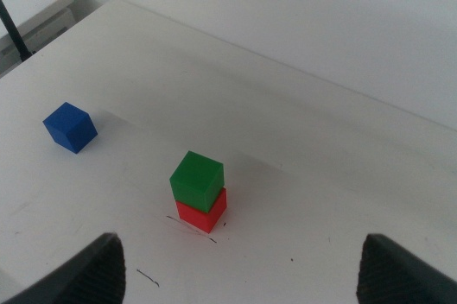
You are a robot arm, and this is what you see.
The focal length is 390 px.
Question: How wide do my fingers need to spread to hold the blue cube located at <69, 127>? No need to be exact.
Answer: Around 3 in, I'd say.

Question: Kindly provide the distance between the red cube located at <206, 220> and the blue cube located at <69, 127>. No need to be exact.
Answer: Around 10 in, point to point.

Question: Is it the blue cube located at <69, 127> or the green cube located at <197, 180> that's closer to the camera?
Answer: The green cube is nearer.

